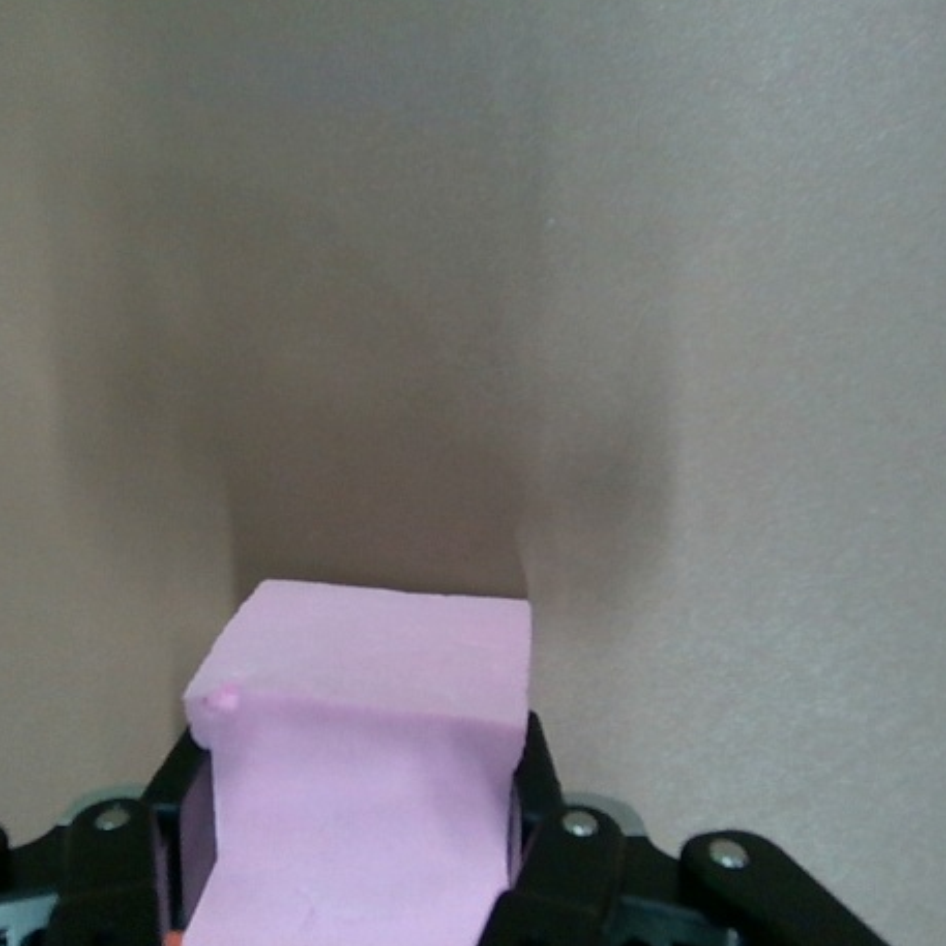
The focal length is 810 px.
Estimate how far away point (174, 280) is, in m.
0.193
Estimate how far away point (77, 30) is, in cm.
19.0
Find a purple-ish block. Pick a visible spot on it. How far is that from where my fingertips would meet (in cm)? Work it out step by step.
Where the fingertips would meet: pixel (368, 778), depth ≈ 16.4 cm
Purple-ish block: pixel (359, 715), depth ≈ 12.7 cm
Ahead = object depth − fingertip depth = 12.7 − 16.4 = -3.7 cm
Right of the fingertips ≈ 0.1 cm
Down from the fingertips ≈ -2.4 cm
Distance = √(ahead² + right² + down²) = √((-3.7)² + 0.1² + (-2.4)²) = 4.4 cm
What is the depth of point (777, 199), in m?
0.164
